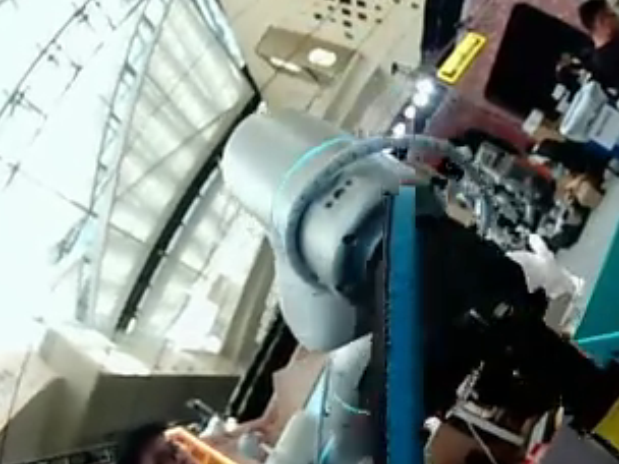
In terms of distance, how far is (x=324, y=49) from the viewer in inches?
264.62

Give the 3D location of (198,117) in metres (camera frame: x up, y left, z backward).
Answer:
(1.890, 1.823, -6.612)

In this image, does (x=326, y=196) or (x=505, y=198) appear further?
(x=505, y=198)

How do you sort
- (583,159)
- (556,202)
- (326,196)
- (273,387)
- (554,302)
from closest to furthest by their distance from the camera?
(326,196) < (554,302) < (583,159) < (556,202) < (273,387)

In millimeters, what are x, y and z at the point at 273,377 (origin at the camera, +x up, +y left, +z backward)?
(-2601, 708, -7511)

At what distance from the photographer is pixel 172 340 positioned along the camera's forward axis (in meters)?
6.67

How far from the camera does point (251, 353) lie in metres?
7.64

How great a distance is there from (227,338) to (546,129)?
607.1 cm

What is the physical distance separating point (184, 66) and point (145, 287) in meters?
3.34

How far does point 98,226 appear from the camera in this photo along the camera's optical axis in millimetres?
5460

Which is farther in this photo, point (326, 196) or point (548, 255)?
point (548, 255)

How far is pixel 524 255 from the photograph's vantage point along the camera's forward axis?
2.19 meters

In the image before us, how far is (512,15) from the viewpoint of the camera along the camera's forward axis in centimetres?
557.2

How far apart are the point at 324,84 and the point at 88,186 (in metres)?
4.00

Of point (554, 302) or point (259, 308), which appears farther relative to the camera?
point (259, 308)

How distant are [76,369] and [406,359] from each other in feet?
19.29

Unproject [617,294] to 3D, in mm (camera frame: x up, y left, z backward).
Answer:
(-91, -574, -650)

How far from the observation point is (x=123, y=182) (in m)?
5.65

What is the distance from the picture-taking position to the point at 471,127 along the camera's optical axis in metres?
6.83

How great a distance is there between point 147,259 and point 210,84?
2881mm

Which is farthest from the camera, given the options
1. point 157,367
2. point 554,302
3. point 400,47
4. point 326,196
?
point 400,47

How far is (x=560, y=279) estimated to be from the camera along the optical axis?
210.3 cm

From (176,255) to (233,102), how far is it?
2.74 meters
